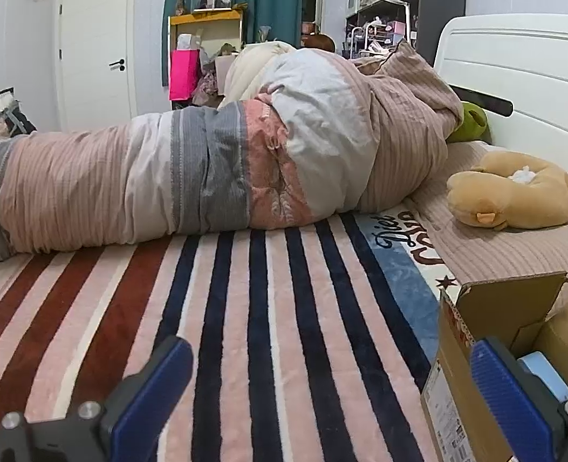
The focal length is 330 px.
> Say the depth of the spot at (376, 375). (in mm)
About 365 mm
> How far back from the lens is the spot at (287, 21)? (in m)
About 2.437 m
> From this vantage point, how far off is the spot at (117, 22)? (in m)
About 2.388 m
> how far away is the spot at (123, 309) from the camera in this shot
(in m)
About 0.482 m
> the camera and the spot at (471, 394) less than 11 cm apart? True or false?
False
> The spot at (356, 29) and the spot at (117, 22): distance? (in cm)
About 220.1 cm
